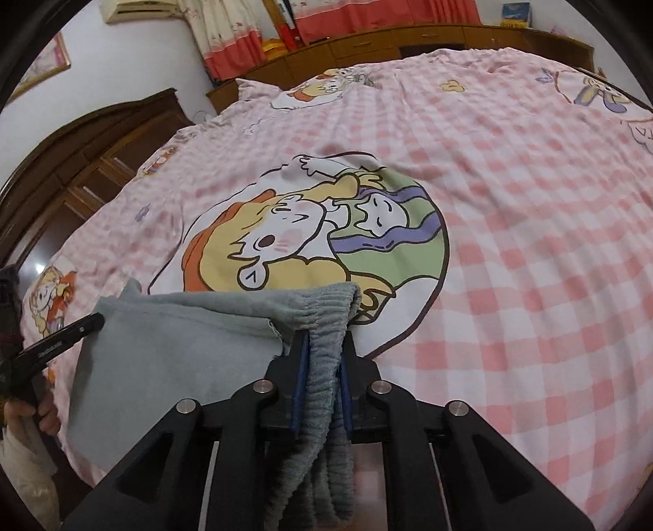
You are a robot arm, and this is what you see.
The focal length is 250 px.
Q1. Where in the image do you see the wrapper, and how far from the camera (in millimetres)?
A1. Not found

